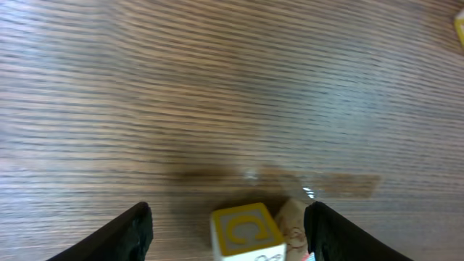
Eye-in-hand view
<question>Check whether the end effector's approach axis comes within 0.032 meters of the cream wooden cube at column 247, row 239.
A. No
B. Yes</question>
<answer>B</answer>
